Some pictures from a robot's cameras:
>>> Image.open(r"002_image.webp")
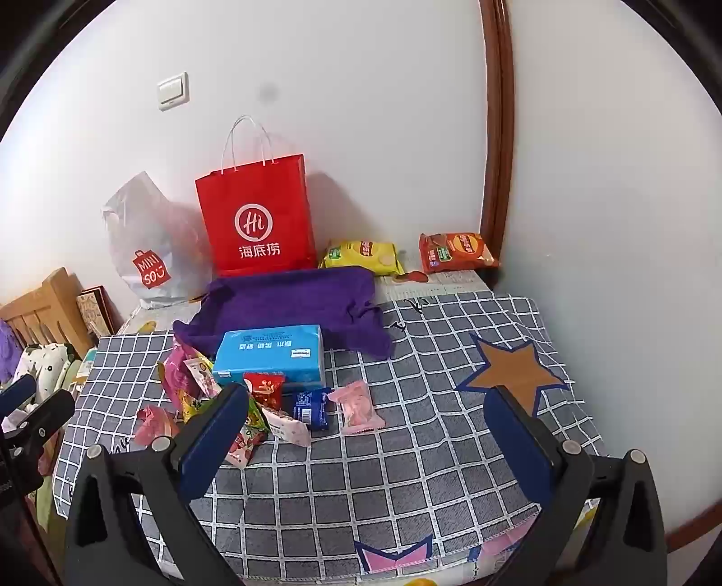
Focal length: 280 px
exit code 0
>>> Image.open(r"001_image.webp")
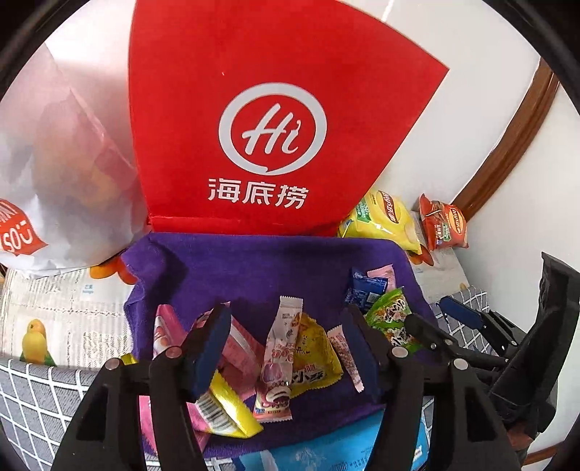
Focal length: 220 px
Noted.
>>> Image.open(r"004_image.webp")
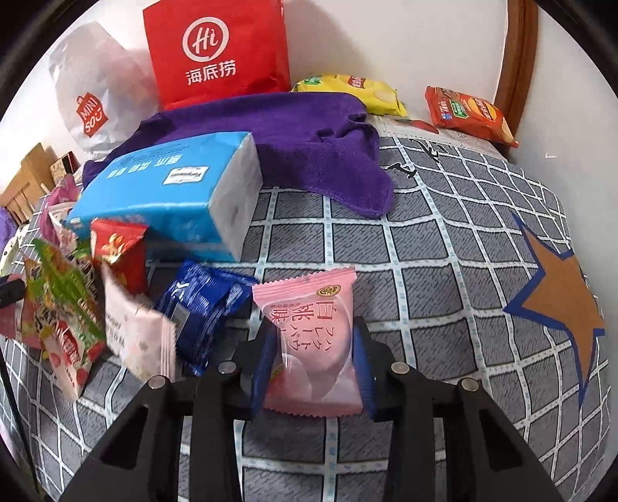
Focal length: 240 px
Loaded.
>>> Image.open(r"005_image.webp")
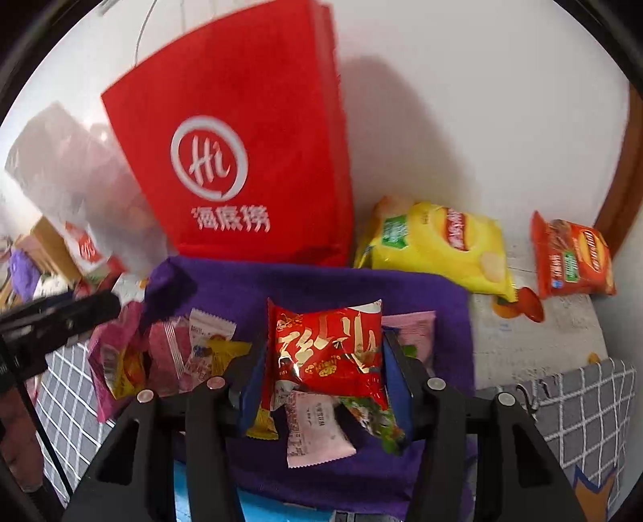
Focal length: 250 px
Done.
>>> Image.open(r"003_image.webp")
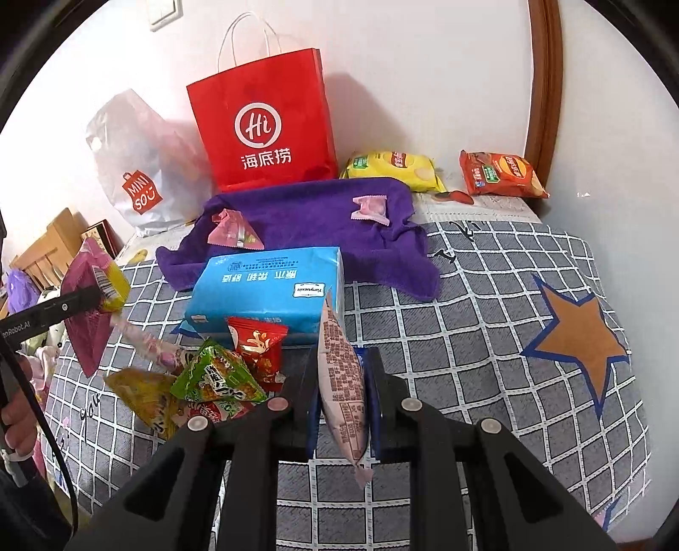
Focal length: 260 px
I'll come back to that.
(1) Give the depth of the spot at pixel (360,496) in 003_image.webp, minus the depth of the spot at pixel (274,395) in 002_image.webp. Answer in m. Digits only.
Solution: -0.177
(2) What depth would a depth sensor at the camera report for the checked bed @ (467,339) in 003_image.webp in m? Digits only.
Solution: 0.236
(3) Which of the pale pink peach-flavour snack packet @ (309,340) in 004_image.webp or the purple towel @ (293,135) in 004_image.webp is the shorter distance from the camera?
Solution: pale pink peach-flavour snack packet
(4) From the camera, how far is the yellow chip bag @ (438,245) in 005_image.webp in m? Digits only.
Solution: 0.242
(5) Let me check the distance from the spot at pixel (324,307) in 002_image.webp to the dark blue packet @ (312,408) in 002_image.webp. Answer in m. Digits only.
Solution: 0.231
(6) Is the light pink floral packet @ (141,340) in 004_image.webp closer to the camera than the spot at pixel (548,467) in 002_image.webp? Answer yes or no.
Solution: No.
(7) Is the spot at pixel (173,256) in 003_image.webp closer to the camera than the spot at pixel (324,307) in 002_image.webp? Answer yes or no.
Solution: Yes.
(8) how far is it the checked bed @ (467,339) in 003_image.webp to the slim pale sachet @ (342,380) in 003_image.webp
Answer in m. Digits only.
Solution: 0.192
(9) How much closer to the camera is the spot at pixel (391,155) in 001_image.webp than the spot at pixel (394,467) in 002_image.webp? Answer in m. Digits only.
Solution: 0.101
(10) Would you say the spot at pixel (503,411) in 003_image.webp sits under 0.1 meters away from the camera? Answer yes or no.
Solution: No.
